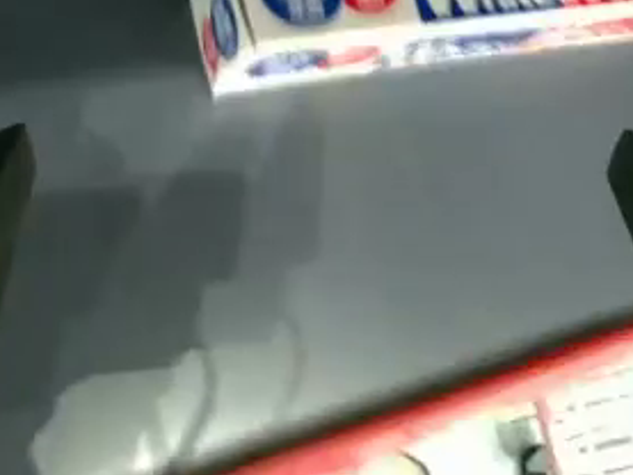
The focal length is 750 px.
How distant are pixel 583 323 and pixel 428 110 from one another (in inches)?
3.88

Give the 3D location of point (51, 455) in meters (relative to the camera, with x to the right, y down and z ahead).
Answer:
(-0.076, 0.062, 0.210)

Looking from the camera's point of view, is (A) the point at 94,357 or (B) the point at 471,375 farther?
(B) the point at 471,375

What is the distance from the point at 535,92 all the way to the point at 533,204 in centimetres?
4.7

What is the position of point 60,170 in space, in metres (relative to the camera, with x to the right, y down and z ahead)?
(-0.080, -0.021, 0.225)

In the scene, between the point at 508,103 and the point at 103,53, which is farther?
the point at 508,103

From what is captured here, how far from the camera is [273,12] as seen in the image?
8.27 inches

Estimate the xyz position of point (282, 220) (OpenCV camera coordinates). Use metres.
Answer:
(-0.012, -0.005, 0.249)

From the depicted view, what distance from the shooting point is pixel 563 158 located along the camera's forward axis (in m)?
0.298

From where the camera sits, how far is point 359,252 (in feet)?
0.845

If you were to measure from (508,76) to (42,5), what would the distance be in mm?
178

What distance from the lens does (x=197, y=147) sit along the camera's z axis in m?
0.243

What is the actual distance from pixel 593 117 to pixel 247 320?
17.0 cm

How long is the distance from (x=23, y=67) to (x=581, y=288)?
0.215 m

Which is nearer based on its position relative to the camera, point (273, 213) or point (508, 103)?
point (273, 213)

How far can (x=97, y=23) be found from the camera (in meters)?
0.238

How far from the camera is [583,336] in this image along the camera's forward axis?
0.936 ft

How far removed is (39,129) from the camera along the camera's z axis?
0.739 ft

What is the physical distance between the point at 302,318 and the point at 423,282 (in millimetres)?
48

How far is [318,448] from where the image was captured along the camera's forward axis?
23.9cm

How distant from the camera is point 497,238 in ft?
0.916
